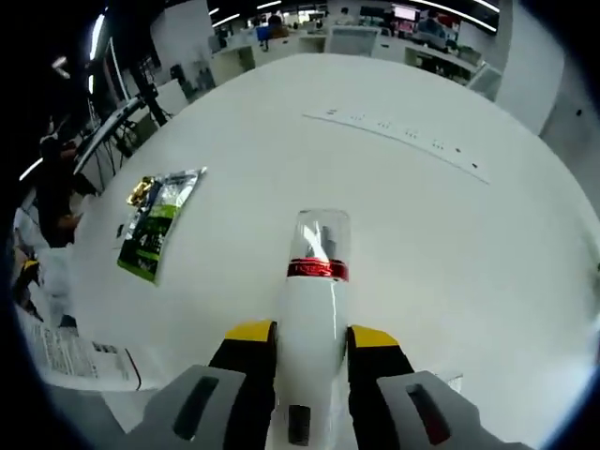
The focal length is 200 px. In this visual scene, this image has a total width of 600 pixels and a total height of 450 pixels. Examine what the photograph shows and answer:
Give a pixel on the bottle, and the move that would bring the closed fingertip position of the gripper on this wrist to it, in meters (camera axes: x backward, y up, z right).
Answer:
(313,308), offset (0.031, 0.017, -0.010)

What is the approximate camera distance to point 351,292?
145 millimetres

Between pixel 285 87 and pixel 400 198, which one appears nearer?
pixel 400 198

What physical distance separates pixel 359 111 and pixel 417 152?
0.125 m

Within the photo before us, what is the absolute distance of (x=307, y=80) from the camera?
14.71 inches

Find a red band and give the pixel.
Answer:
[319, 271]

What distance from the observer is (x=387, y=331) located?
12.7 centimetres

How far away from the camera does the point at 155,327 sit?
0.451 feet

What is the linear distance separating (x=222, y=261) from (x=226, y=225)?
0.125 ft

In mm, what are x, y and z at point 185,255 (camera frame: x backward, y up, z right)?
(-173, -21, -131)

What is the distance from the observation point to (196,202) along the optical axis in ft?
0.675

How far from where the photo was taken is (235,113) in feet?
1.024

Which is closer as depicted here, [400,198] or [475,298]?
[475,298]

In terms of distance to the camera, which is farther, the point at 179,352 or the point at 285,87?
the point at 285,87

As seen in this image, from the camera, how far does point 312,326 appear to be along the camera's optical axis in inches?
3.63

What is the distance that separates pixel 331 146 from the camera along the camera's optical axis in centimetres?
22.6

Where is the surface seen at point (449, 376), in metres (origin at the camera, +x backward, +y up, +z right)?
(-0.099, -0.114, 0.111)

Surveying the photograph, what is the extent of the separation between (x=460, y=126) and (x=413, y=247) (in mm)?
304

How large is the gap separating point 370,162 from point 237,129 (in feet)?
0.721
